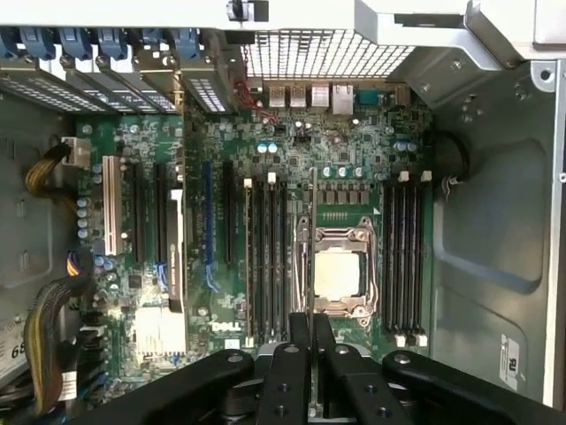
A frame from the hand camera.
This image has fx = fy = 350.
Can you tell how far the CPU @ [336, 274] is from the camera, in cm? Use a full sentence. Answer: The CPU @ [336, 274] lies at roughly 31.3 cm from the camera.
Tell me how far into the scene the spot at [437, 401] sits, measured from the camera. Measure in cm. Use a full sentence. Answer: The spot at [437, 401] appears at a camera distance of 8.9 cm.
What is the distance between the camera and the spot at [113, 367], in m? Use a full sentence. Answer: The camera is separated from the spot at [113, 367] by 0.319 m.
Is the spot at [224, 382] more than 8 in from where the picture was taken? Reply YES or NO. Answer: NO
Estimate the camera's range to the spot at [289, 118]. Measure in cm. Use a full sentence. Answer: From the viewpoint of this photo, the spot at [289, 118] is 31.1 cm away.
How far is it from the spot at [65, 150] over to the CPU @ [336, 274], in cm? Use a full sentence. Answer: distance from the spot at [65, 150] to the CPU @ [336, 274] is roughly 24.1 cm
